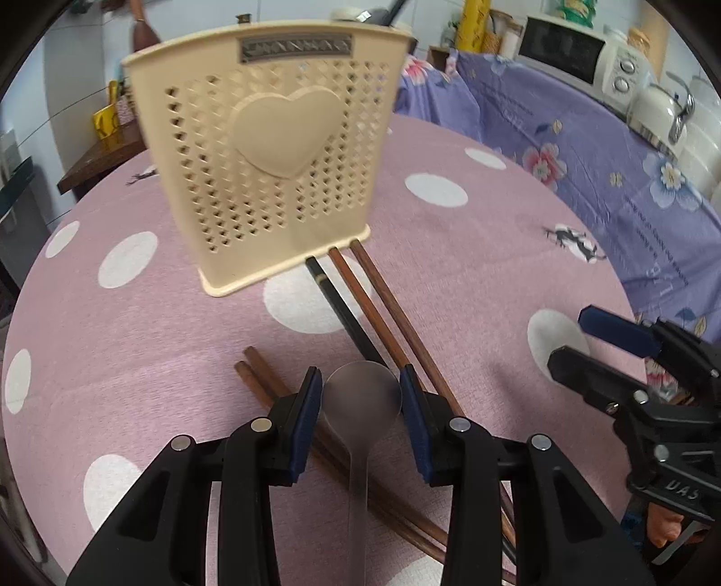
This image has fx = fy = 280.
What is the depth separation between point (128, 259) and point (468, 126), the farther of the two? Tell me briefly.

48.7cm.

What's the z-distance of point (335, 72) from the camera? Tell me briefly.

Close to 9.6cm.

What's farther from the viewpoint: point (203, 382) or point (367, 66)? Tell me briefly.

Probably point (203, 382).

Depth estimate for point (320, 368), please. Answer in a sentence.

It's 14.6cm away.

